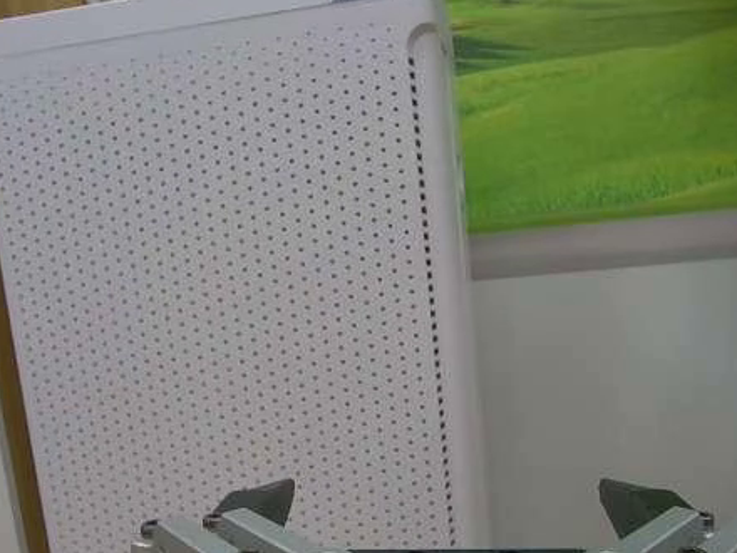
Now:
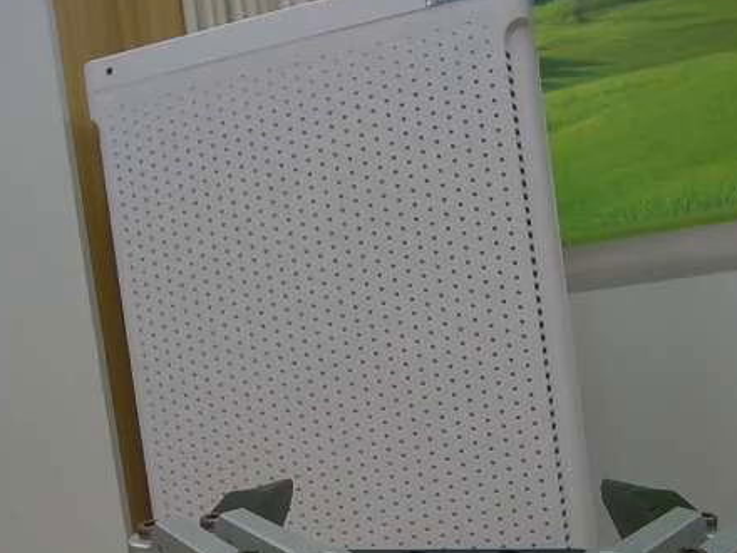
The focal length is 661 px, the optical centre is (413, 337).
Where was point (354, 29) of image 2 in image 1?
[252, 19]
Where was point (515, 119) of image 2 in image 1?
[416, 129]
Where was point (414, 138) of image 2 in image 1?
[313, 142]
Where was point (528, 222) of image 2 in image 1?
[426, 236]
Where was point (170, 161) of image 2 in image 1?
[54, 146]
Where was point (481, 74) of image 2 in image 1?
[383, 80]
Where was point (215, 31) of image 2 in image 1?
[102, 6]
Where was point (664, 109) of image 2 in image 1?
[582, 101]
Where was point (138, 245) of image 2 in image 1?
[20, 234]
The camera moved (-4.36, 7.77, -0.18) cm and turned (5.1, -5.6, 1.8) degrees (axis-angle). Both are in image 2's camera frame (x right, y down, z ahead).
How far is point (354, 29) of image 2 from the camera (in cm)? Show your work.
Match in image 1: (252, 19)
Lens distortion: small
Corrected for the turn = (252, 19) rotated by (-5.1, 5.6, -1.8) degrees = (315, 98)
Parallax in y = 98 - 29 = 69 px
Pixels from centre = 98 - 337 = -239 px
Depth = (focal length * move down - pixels from centre * move ahead) / parallax = (661 * 7.77 - (-239) * (-0.18)) / 69 = (5135.97 - 43.02) / 69 = 5092.95 / 69 = 73.8 cm
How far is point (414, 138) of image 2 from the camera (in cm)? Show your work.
Match in image 1: (313, 142)
Lens distortion: small
Corrected for the turn = (313, 142) rotated by (-5.1, 5.6, -1.8) degrees = (375, 208)
Parallax in y = 208 - 138 = 70 px
Pixels from centre = 208 - 337 = -129 px
Depth = (focal length * move down - pixels from centre * move ahead) / parallax = (661 * 7.77 - (-129) * (-0.18)) / 70 = (5135.97 - 23.22) / 70 = 5112.75 / 70 = 73.0 cm
